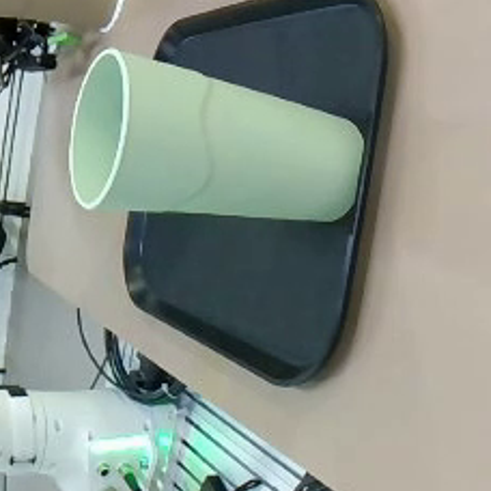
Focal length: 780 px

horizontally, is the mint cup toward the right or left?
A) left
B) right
A
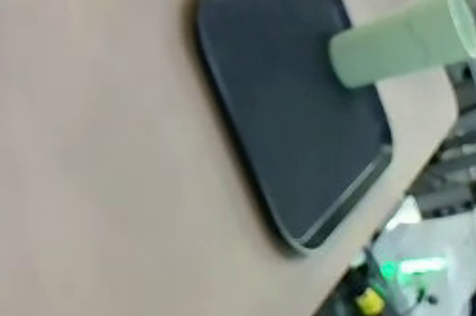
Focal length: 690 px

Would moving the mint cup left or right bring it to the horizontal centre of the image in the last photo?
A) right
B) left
B
